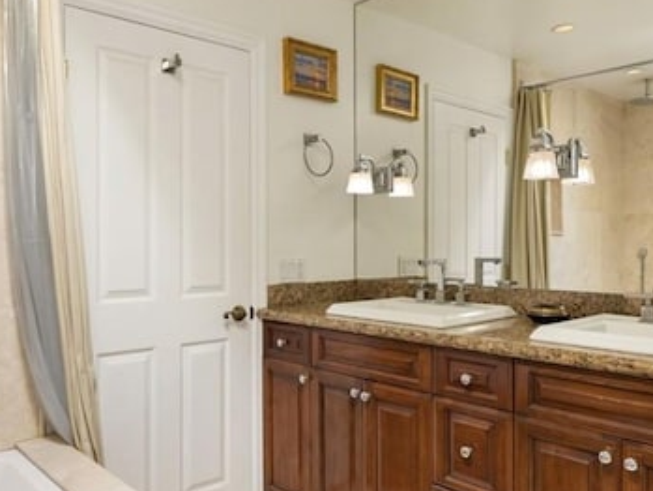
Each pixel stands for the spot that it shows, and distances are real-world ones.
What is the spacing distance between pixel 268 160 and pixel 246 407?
110 cm

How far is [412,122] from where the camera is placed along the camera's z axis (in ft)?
9.71

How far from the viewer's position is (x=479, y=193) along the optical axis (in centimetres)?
268

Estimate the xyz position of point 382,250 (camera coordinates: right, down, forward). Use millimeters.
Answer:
(282, 24, 3015)

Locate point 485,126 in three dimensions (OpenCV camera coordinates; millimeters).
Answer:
(695, -518, 2628)

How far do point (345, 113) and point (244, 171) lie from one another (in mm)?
675

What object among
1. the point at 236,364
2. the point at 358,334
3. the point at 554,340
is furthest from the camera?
the point at 236,364

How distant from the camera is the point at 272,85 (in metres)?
2.72

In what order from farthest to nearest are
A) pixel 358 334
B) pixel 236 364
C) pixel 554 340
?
pixel 236 364
pixel 358 334
pixel 554 340

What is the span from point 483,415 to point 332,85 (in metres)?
1.75

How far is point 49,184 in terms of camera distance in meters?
1.94

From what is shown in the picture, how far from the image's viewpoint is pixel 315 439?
7.88 ft

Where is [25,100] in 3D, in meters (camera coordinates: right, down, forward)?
(-0.96, -0.46, 1.94)

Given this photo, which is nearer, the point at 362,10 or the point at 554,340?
the point at 554,340

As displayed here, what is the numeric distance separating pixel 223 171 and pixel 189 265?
0.43 meters

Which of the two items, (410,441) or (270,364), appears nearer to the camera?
(410,441)

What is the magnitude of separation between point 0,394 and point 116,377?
0.40m

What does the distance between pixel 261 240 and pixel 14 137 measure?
107cm

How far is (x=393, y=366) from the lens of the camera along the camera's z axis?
2.10 m

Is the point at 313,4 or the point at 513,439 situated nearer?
the point at 513,439

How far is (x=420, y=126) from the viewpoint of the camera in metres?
2.94

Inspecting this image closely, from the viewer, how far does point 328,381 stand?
2.35m

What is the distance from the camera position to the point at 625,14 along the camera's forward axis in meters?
2.19
